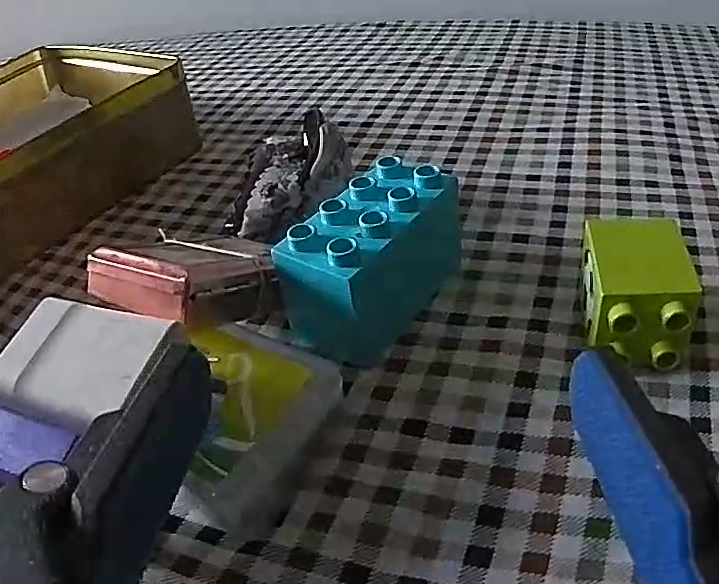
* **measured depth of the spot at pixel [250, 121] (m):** 0.35
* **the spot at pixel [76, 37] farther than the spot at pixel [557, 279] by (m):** 0.39
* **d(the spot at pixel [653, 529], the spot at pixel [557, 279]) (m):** 0.15
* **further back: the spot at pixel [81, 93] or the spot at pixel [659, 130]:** spot at pixel [81, 93]
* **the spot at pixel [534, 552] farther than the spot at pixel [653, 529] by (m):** 0.06
